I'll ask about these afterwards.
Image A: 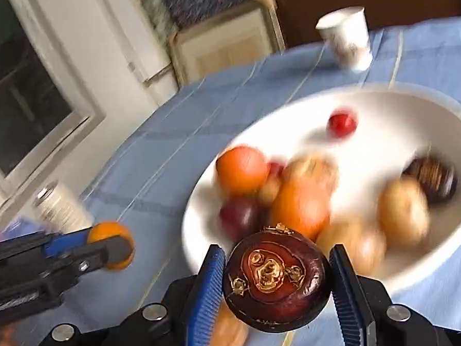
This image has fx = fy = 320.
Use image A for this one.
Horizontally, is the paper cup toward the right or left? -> right
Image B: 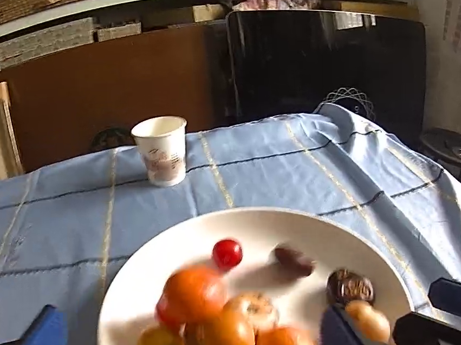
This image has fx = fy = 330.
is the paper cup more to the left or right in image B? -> left
